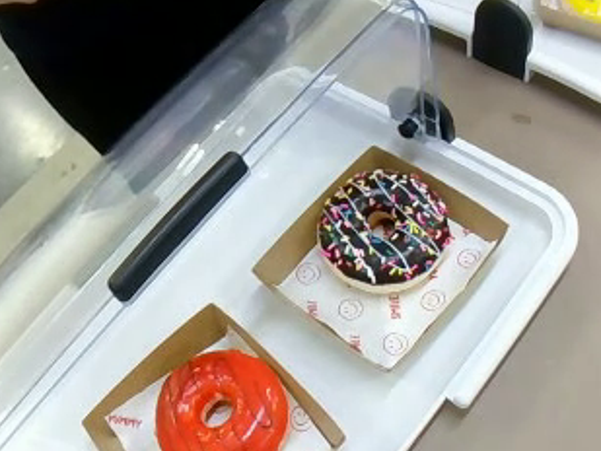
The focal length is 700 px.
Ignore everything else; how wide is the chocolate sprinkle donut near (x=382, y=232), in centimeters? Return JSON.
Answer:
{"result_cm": 9.0}
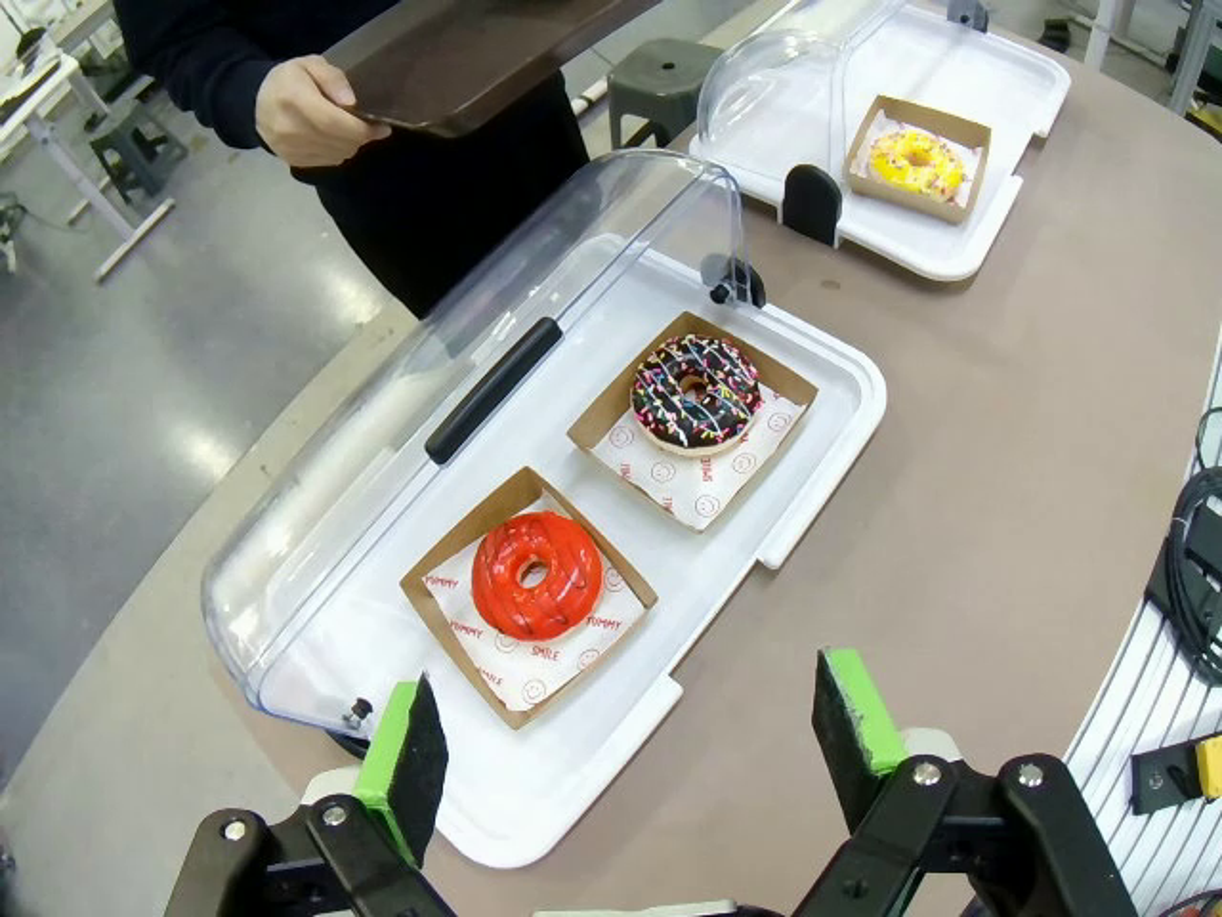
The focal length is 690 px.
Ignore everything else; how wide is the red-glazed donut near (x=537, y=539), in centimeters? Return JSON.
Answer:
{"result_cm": 9.0}
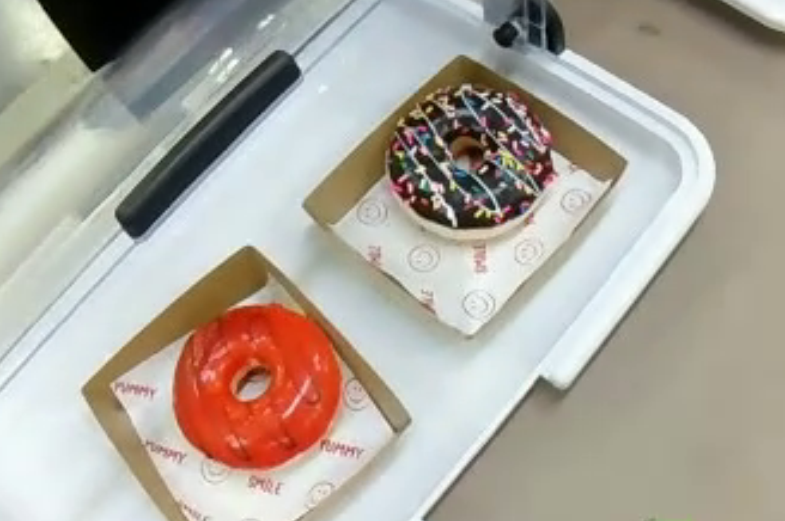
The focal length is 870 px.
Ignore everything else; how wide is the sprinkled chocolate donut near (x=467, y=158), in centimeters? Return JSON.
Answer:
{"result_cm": 9.2}
